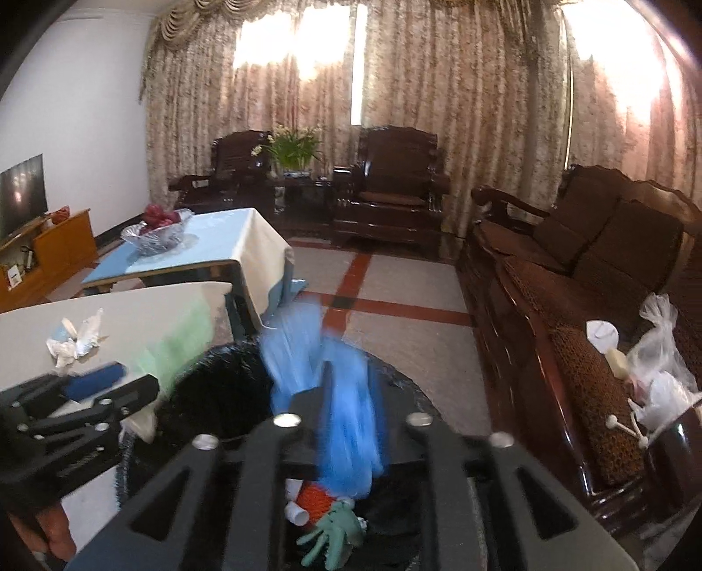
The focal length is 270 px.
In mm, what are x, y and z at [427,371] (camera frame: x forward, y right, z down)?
(988, 296, 280)

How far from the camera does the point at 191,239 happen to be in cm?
75.5

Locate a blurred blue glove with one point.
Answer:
[347, 422]

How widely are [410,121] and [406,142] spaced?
275mm

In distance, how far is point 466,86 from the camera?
69.42 inches

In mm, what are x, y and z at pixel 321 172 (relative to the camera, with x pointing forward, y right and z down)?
(2482, -292, -1270)

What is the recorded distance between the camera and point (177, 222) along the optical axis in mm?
714

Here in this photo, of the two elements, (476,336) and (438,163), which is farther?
(438,163)

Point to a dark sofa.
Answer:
(592,308)

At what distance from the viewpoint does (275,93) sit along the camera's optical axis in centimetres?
210.4

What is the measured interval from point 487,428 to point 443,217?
7.009 ft

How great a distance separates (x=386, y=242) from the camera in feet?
7.042

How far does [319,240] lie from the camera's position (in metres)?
2.149

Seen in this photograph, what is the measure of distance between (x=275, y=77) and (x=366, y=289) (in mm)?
2458

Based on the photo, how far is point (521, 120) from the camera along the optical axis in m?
1.782

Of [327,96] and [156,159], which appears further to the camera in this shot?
[156,159]

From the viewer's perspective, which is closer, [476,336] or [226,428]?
[226,428]

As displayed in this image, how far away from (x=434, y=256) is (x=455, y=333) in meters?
0.850

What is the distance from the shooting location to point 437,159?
2.085m
